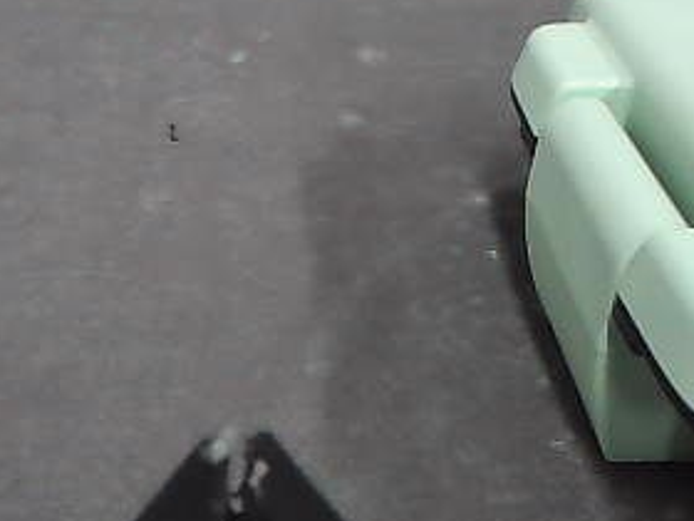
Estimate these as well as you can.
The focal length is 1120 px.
<question>How far off is the spot at [48, 455] from whoever took this picture? [millimetres] Reply in plain English.</question>
<answer>Somewhere near 301mm.</answer>
<question>Need depth of the spot at [563, 122] from the camera. [millimetres] Reply in plain English.</question>
<answer>Its depth is about 327mm.</answer>
<question>Length of the straight line joining the spot at [355, 78] and the spot at [48, 467]? [millimetres] Reply in plain English.</question>
<answer>Estimated: 274mm.</answer>
<question>Taking the spot at [224, 351] as the closer one, how much farther is the spot at [330, 214]? [millimetres] Reply in plain English.</question>
<answer>It's 70mm deeper.</answer>
<question>Which is nearer to the camera, would you say: the spot at [355, 78] or the spot at [48, 467]? Reply in plain English.</question>
<answer>Going with the spot at [48, 467].</answer>
<question>camera to the spot at [494, 472] distance pls
[millimetres] Reply in plain English.</question>
<answer>Approximately 308mm.</answer>
